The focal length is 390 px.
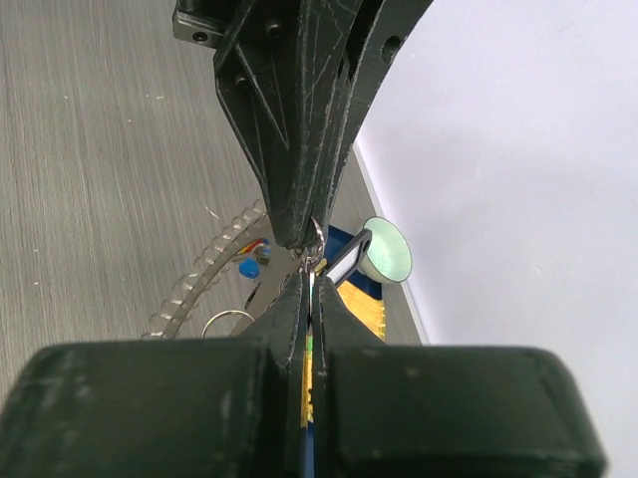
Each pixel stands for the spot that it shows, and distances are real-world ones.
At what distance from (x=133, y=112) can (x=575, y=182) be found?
601 mm

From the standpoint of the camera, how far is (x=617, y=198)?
1.590ft

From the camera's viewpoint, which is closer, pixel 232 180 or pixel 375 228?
pixel 232 180

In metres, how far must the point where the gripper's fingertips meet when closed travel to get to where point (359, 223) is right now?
0.556

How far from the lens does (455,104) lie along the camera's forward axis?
0.647 m

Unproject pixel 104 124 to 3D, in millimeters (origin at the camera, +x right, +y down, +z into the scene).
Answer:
(-273, -143, 488)

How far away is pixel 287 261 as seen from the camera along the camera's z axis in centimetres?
16.6

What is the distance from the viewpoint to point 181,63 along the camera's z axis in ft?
1.982

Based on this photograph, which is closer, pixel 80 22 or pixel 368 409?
pixel 368 409

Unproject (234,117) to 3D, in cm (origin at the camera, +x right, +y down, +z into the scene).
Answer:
(-3.6, -5.1, 16.5)

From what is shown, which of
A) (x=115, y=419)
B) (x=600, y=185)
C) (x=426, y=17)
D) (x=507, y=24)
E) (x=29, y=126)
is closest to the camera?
(x=115, y=419)

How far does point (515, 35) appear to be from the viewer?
0.569 m

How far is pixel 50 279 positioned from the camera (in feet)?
1.272

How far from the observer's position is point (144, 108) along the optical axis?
53.1 cm

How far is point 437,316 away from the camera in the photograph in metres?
0.689

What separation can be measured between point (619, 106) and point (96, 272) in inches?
25.46

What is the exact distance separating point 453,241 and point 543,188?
0.164 meters

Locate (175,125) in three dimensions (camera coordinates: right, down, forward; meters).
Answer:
(-0.205, -0.160, 0.550)

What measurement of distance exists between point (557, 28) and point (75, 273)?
674mm

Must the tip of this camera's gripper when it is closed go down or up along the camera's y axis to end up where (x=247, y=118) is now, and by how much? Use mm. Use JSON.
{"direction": "up", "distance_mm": 70}

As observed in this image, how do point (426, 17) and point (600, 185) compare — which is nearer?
point (600, 185)

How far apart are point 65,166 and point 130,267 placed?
13.7cm

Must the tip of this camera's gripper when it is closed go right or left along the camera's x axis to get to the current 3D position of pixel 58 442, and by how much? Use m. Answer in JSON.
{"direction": "left", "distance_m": 0.017}

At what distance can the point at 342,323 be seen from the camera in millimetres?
93

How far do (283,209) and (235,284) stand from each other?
37.3cm

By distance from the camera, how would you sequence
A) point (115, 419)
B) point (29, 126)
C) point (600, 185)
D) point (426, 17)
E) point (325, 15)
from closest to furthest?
point (115, 419)
point (325, 15)
point (29, 126)
point (600, 185)
point (426, 17)

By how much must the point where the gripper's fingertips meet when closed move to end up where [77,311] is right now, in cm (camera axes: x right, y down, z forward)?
(-24.3, 5.6, 24.1)
